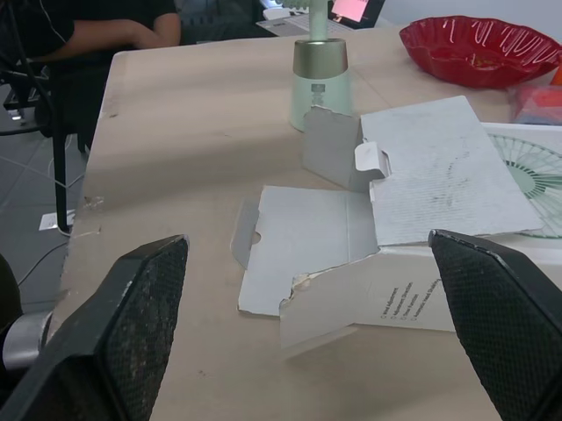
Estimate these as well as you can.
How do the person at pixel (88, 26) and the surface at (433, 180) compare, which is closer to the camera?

the surface at (433, 180)

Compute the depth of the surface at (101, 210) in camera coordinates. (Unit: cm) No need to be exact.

~33 cm

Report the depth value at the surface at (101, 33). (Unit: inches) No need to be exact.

~34 in

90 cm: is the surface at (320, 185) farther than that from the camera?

no

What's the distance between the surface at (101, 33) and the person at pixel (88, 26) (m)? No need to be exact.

~0.03 m

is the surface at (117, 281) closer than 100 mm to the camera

yes

